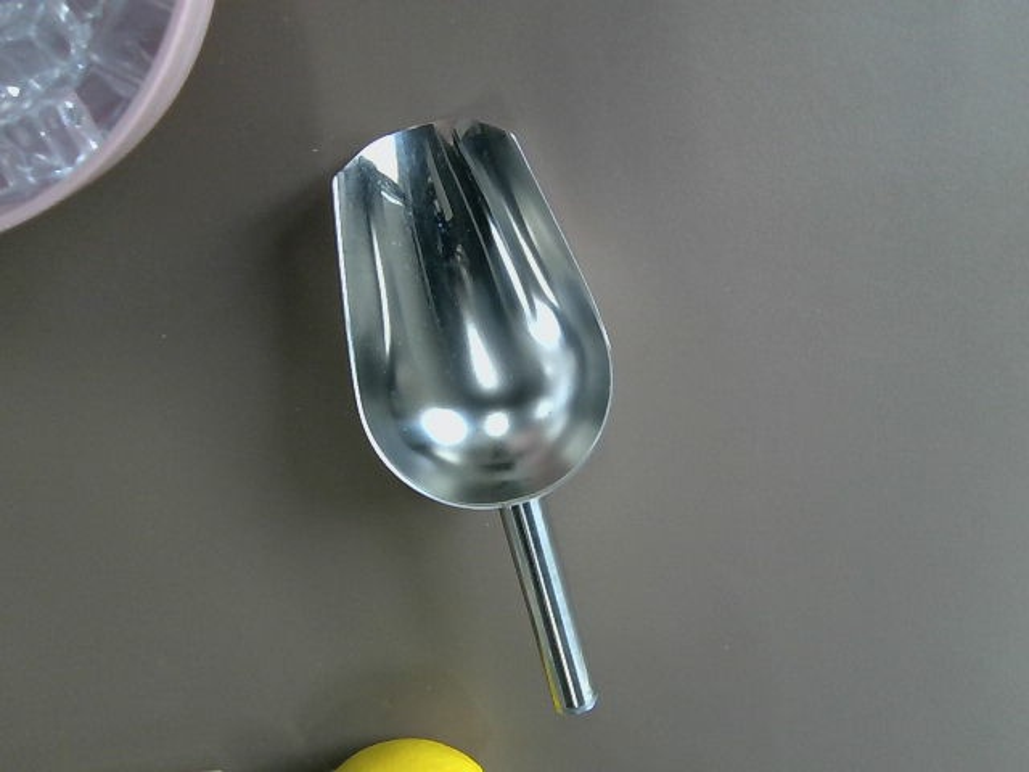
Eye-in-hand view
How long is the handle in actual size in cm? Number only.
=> 9.1
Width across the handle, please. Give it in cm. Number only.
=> 1.6
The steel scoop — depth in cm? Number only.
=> 29.4
